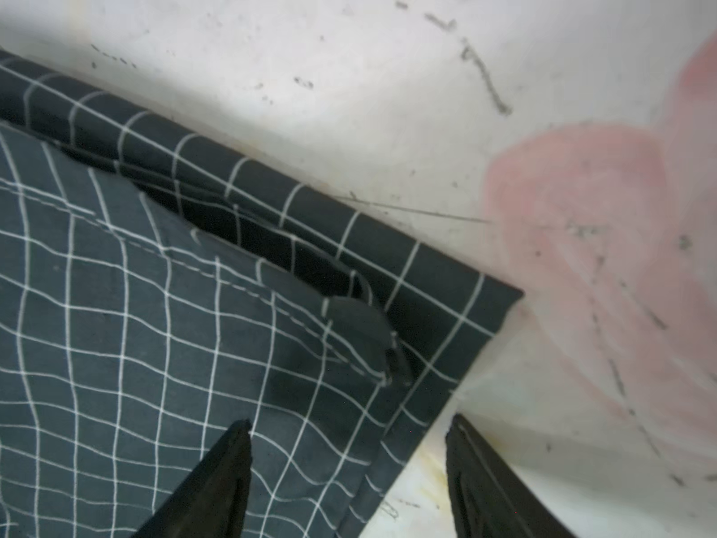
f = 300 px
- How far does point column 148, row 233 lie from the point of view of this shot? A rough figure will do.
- 9 centimeters
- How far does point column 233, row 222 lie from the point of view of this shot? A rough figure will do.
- 9 centimeters
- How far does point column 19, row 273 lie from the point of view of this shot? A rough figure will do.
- 11 centimeters
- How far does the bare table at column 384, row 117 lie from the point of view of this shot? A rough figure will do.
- 8 centimeters
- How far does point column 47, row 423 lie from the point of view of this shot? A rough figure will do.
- 13 centimeters
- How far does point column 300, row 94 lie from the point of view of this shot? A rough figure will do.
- 8 centimeters
